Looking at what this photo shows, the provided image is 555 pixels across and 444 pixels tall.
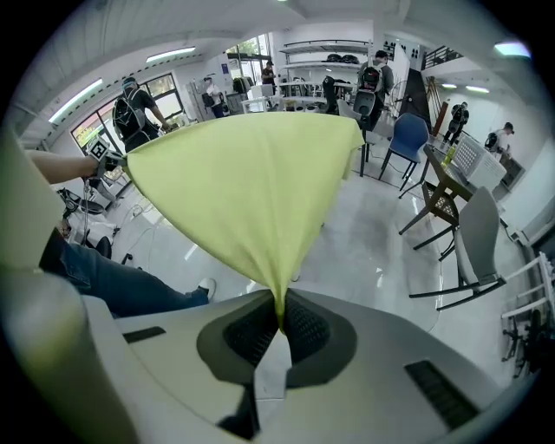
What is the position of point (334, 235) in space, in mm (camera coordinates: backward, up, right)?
(-1127, -100, 489)

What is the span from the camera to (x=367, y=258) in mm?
963

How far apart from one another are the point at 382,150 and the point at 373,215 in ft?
6.518

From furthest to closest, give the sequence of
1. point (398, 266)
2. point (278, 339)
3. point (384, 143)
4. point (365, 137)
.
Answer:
point (384, 143) → point (365, 137) → point (398, 266) → point (278, 339)

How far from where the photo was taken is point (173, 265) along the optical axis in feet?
3.597

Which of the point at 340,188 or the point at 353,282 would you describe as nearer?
the point at 353,282

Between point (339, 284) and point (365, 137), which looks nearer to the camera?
point (339, 284)

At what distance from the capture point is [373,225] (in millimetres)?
1136

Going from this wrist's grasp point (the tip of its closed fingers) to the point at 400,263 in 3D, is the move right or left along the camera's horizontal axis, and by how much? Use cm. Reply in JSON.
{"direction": "right", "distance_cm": 105.9}

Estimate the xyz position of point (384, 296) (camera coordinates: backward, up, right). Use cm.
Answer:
(-77.1, -54.8, 79.9)

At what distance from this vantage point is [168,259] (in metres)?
1.140

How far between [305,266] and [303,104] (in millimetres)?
4207

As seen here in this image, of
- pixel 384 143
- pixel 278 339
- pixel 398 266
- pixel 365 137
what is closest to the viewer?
pixel 278 339

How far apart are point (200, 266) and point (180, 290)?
0.296m

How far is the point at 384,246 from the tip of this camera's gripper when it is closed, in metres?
1.313

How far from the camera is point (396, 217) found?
3.772ft

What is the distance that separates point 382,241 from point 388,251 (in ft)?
0.341

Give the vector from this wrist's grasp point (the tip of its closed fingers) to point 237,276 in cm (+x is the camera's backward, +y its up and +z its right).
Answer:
(-88.7, -36.6, -33.6)

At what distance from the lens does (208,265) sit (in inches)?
42.24

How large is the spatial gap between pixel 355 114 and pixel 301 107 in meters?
2.506

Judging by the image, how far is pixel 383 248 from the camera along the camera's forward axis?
0.989 m

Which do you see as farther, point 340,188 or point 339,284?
point 340,188

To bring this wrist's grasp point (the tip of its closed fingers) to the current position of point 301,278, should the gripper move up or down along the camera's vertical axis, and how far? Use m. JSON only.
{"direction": "down", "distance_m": 0.361}

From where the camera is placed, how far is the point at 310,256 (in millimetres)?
1045

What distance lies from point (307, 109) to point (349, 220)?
3.353 meters

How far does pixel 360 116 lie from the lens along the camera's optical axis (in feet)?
4.319

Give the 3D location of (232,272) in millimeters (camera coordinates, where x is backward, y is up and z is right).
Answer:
(-1015, -400, -386)
